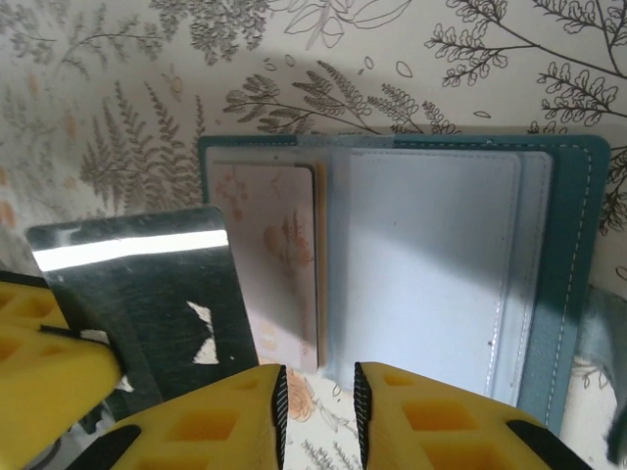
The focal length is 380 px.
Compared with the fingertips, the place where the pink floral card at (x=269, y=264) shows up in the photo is higher.
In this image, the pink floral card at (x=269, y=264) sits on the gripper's left.
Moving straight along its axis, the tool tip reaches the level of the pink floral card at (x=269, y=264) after 2.7 in.
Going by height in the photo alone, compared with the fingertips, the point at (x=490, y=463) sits lower.
